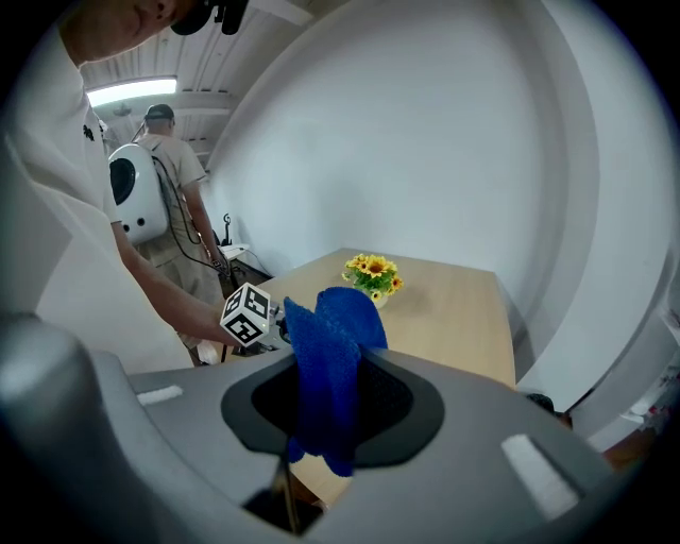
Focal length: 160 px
- Please estimate how far the bunched blue fluffy cloth at [324, 361] lies from the spot at pixel [240, 292].
- Straight line: 25.1 cm.
- Is the spot at pixel [305, 244] nearer to the camera than the bunched blue fluffy cloth at [324, 361], or the other way round?
- Pretty sure it's the bunched blue fluffy cloth at [324, 361].
- i need the depth for the spot at pixel [449, 313]
- Close to 44.5 cm.
